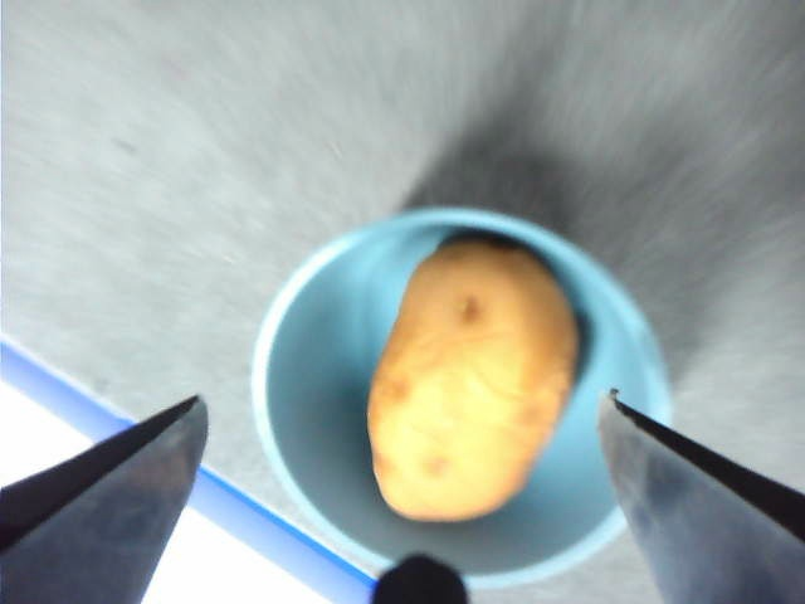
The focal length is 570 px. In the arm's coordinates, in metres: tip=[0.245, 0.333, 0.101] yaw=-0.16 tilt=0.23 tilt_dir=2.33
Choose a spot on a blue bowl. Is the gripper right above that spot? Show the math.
Blue bowl: pixel (328, 321)
Going straight down, the gripper lands at: (430, 367)
Gap right in the image ≈ -0.038 m
Gap up in the image ≈ 0.005 m
Image right, in the arm's axes = (cos(yaw), sin(yaw)) = (cos(-0.16), sin(-0.16)) = (0.987, -0.159)
Image up, in the arm's axes = (-sin(yaw), cos(yaw)) = (0.159, 0.987)
Move = gap right · image right + gap up · image up = -0.038 · (0.987, -0.159) + 0.005 · (0.159, 0.987) = (-0.037, 0.011) m
Goal = tip + move = (0.245, 0.333) + (-0.037, 0.011) = (0.208, 0.344) m
Length of the move = √((-0.037)² + 0.011²) = 0.039 m
Lined up (within 0.02 m)? 0.039 ≥ 0.02, so no
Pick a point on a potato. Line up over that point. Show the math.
Potato: pixel (473, 380)
Going straight down, the gripper lands at: (430, 367)
Gap right in the image ≈ 0.013 m
Gap up in the image ≈ -0.003 m
Image right, in the arm's axes = (cos(yaw), sin(yaw)) = (cos(-0.16), sin(-0.16)) = (0.987, -0.159)
Image up, in the arm's axes = (-sin(yaw), cos(yaw)) = (0.159, 0.987)
Move = gap right · image right + gap up · image up = 0.013 · (0.987, -0.159) + (-0.003) · (0.159, 0.987) = (0.012, -0.005) m
Goal = tip + move = (0.245, 0.333) + (0.012, -0.005) = (0.257, 0.328) m
Length of the move = √(0.012² + (-0.005)²) = 0.013 m
Lined up before moving (within 0.02 m)? 0.013 < 0.02, so yes
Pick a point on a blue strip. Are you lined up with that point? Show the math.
Blue strip: pixel (230, 508)
Going straight down, the gripper lands at: (430, 367)
Gap right in the image ≈ -0.104 m
Gap up in the image ≈ -0.106 m
Image right, in the arm's axes = (cos(yaw), sin(yaw)) = (cos(-0.16), sin(-0.16)) = (0.987, -0.159)
Image up, in the arm's axes = (-sin(yaw), cos(yaw)) = (0.159, 0.987)
Move = gap right · image right + gap up · image up = -0.104 · (0.987, -0.159) + (-0.106) · (0.159, 0.987) = (-0.120, -0.088) m
Goal = tip + move = (0.245, 0.333) + (-0.120, -0.088) = (0.125, 0.245) m
Length of the move = √((-0.120)² + (-0.088)²) = 0.149 m
Lined up (within 0.02 m)? 0.149 ≥ 0.02, so no
